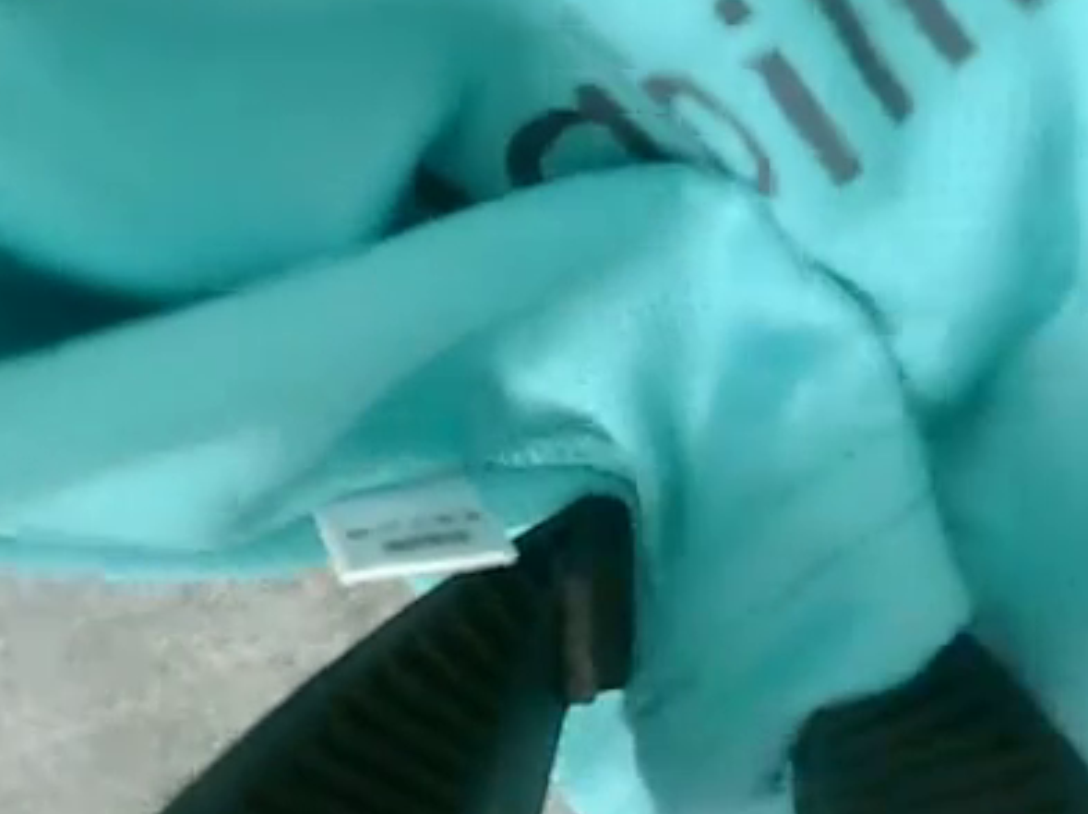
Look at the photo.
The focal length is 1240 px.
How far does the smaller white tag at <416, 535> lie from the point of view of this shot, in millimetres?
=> around 108 mm
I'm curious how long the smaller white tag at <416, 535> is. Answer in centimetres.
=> around 1.5 cm
